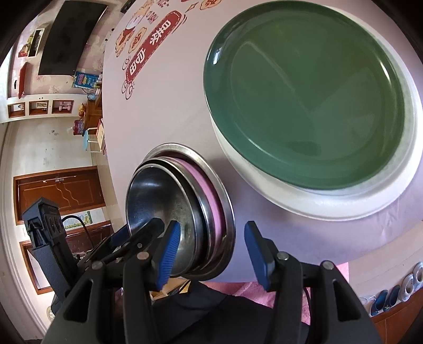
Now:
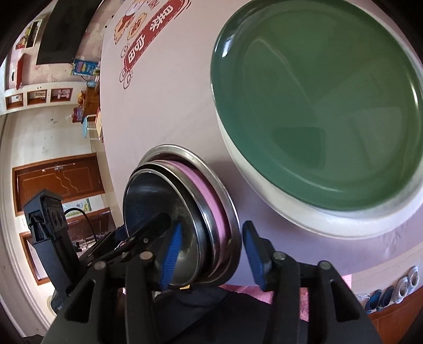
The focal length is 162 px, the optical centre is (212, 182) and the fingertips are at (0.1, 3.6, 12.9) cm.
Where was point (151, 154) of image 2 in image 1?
[153, 154]
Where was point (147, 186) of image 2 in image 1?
[150, 181]
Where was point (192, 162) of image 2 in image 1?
[193, 158]
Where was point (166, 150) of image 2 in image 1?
[167, 148]
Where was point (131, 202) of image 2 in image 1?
[134, 199]
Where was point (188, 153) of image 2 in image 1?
[189, 150]
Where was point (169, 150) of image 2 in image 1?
[170, 148]
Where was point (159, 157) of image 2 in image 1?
[161, 154]
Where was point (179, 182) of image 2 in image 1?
[180, 175]
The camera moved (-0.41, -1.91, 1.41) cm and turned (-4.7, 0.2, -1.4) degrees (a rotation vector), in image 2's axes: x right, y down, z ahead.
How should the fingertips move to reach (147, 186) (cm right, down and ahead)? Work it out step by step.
Match in image 1: (150, 181)
Lens distortion: small
With the camera's turn undone = (150, 181) rotated by (4.7, -0.2, 1.4) degrees = (149, 166)
Disparity in y = 166 - 186 = -20 px
Pixels from centre = 166 - 182 = -16 px
Depth = (focal length × move down - pixels from centre × move ahead) / disparity = (162 × (-1.91) - (-16) × 1.41) / (-20) = (-309.42 - (-22.56)) / (-20) = -286.86 / (-20) = 14.3 cm
Right of the camera ≈ -6.0 cm
Down from the camera ≈ 0.4 cm
From the fingertips = (right, down, depth) - fingertips = (-6.0, 0.4, 14.3) - (0.1, 3.6, 12.9) = (-6.1, -3.2, 1.4) cm
Between the fingers? no
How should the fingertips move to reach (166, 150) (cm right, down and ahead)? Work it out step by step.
Match in image 1: (167, 148)
Lens distortion: small
With the camera's turn undone = (167, 148) rotated by (4.7, -0.2, 1.4) degrees = (166, 133)
Disparity in y = 133 - 150 = -17 px
Pixels from centre = 133 - 182 = -49 px
Depth = (focal length × move down - pixels from centre × move ahead) / disparity = (162 × (-1.91) - (-49) × 1.41) / (-17) = (-309.42 - (-69.09)) / (-17) = -240.33 / (-17) = 14.1 cm
Right of the camera ≈ -4.2 cm
Down from the camera ≈ -2.9 cm
From the fingertips = (right, down, depth) - fingertips = (-4.2, -2.9, 14.1) - (0.1, 3.6, 12.9) = (-4.3, -6.5, 1.2) cm
Between the fingers? no
